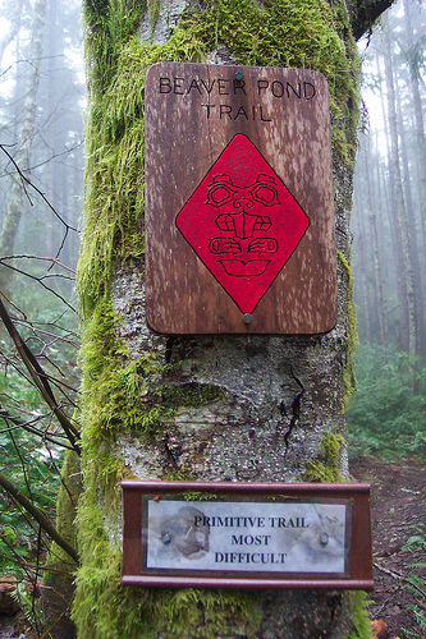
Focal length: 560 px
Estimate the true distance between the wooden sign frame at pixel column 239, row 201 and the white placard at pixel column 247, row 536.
12.7in

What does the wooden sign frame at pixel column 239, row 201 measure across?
7.3in

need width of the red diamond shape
5.1in

